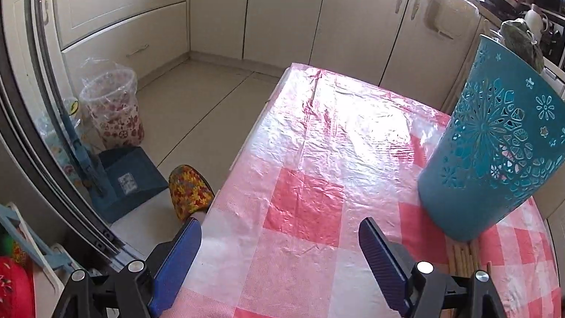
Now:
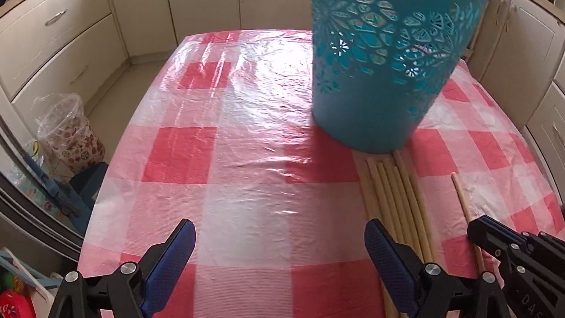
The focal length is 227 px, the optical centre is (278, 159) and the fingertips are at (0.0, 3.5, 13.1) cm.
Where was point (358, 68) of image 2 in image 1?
[487, 180]
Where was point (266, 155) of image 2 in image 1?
[387, 228]
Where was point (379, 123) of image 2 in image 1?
[477, 221]
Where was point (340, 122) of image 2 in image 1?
[447, 211]
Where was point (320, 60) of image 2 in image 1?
[457, 159]
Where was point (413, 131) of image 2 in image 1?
[488, 228]
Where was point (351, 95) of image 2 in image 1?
[470, 197]
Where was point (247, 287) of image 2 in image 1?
out of view
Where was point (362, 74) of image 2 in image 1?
[488, 186]
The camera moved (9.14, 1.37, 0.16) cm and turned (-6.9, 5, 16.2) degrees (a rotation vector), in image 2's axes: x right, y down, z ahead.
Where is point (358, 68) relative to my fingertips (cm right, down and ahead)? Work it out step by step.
Match in image 1: (487, 180)
Lens distortion: too large to triangulate
Depth by eye ~ 12.1 cm
Right of the camera ~ 4.7 cm
Down from the camera ~ -5.4 cm
Offset = (right, down, depth) - fingertips = (4.7, -5.4, 12.1) - (0.0, 3.5, 13.1) = (4.7, -8.9, -1.0) cm
Is that point where the fingertips would close? no
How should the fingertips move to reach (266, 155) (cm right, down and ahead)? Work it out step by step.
Match in image 1: (387, 228)
Lens distortion: too large to triangulate
Depth by eye ~ 17.0 cm
Right of the camera = (x - centre x) * depth / focal length = (266 - 278) * 17.0 / 227 = -0.9 cm
Down from the camera = (y - centre y) * depth / focal length = (155 - 159) * 17.0 / 227 = -0.3 cm
Offset = (right, down, depth) - fingertips = (-0.9, -0.3, 17.0) - (0.0, 3.5, 13.1) = (-0.9, -3.8, 3.9) cm
Is that point where the fingertips would close? no
